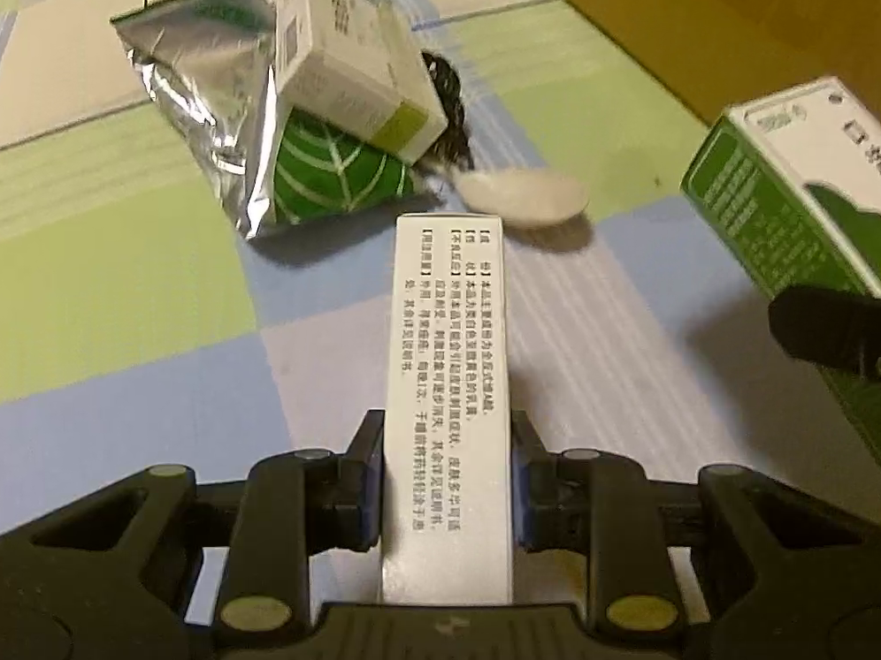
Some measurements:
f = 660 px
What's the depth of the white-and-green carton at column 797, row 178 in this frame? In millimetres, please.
141
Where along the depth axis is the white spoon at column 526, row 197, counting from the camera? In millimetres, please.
268
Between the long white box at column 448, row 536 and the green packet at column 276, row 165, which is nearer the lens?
long white box
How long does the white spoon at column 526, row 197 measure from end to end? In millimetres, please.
54
